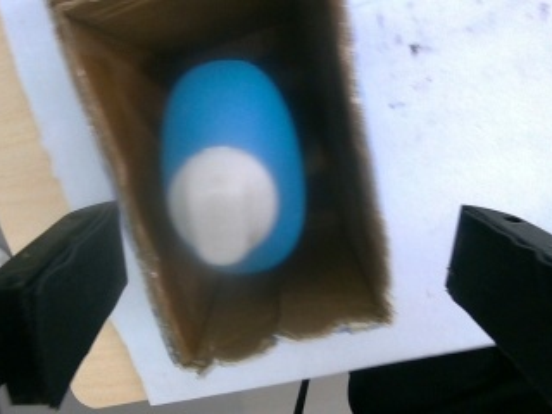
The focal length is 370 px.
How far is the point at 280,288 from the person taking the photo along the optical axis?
197 millimetres

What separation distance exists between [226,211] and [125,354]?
28.4 cm

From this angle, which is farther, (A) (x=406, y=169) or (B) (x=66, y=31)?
(A) (x=406, y=169)

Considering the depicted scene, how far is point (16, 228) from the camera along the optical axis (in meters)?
0.330

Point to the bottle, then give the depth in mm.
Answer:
(235,164), 125 mm

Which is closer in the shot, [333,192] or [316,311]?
[316,311]

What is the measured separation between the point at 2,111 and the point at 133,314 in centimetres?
21.1

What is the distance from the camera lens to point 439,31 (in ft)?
0.911

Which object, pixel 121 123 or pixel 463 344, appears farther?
pixel 463 344

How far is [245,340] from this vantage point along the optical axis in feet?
0.518

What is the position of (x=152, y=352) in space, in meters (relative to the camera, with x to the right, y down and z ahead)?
(-0.115, 0.136, 0.339)

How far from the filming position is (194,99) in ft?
0.444

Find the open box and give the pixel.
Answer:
(366, 259)

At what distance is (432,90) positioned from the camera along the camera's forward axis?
287 mm

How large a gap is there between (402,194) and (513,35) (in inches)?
5.30

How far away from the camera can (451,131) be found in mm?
294

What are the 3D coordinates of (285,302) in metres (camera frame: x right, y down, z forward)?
(0.004, 0.046, 0.180)

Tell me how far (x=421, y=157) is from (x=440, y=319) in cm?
14.2

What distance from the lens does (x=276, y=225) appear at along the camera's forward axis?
0.137 metres
